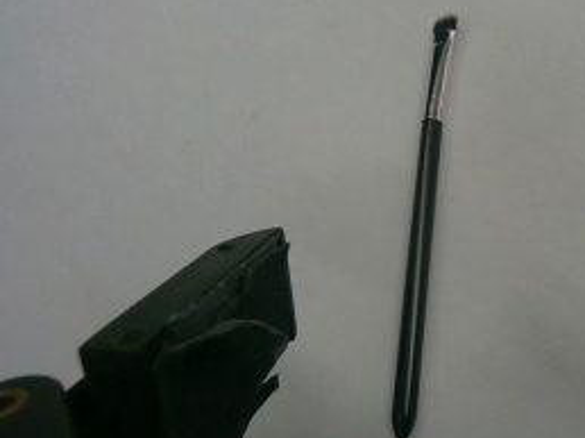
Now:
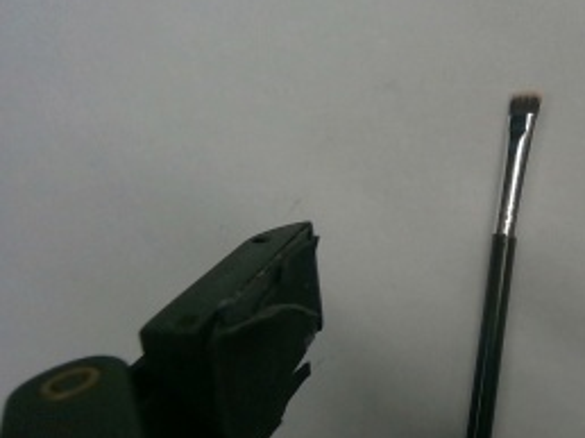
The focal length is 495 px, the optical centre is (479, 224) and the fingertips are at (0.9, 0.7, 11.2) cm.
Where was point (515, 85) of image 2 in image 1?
[439, 12]
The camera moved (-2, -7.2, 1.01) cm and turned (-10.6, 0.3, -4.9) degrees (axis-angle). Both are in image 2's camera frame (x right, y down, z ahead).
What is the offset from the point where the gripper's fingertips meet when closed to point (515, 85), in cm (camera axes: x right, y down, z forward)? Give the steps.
In image 1: (439, 12)
Lens distortion: small
Without the rotation = (439, 12) rotated by (10.6, -0.3, 4.9) degrees = (456, -110)
Parallax in y = -110 − 85 = -195 px
Pixels from centre = -110 − 224 = -334 px
Depth = (focal length × move down − pixels from centre × move ahead) / parallax = (495 × (-7.2) − (-334) × 1.01) / (-195) = (-3564 − (-337.34)) / (-195) = -3226.66 / (-195) = 16.5 cm
Right of the camera = (x − centre x) × depth / focal length = (515 − 479) × 16.5 / 495 = 1.2 cm
Down from the camera = (y − centre y) × depth / focal length = (85 − 224) × 16.5 / 495 = -4.6 cm
Offset = (right, down, depth) − fingertips = (1.2, -4.6, 16.5) − (0.9, 0.7, 11.2) = (0.3, -5.3, 5.3) cm
Would the fingertips close on that exact spot? no
